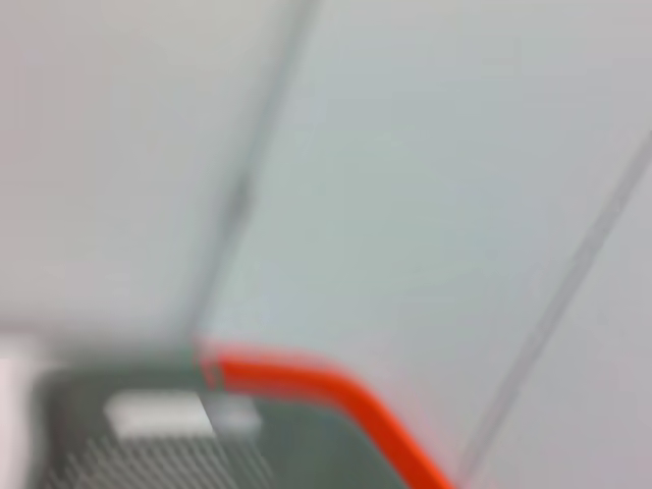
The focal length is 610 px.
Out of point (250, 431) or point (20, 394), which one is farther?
point (20, 394)

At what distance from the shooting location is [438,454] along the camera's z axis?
499 millimetres

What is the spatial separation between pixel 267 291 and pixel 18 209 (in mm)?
261

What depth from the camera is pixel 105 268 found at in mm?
656

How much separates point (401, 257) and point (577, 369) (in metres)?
0.186

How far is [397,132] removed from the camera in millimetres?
572

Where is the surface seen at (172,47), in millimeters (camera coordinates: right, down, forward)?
(-149, -187, 580)

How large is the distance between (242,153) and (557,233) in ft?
1.162

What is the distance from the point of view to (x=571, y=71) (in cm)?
44.6

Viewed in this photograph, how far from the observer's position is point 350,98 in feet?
2.025

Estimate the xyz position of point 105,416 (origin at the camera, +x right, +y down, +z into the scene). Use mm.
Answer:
(-138, 102, 379)

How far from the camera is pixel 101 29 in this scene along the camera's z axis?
1.785 ft

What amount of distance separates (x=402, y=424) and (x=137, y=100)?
38.5 centimetres

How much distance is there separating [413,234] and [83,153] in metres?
0.319

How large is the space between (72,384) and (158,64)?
32.6cm

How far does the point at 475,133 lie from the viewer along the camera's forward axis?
505mm

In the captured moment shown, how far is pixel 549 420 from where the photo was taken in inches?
16.99

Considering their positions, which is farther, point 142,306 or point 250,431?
point 142,306

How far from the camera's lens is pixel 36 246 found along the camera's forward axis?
2.000 ft

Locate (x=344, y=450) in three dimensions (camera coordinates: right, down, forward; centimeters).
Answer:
(1.0, 16.5, 50.6)

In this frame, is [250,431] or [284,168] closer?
[250,431]
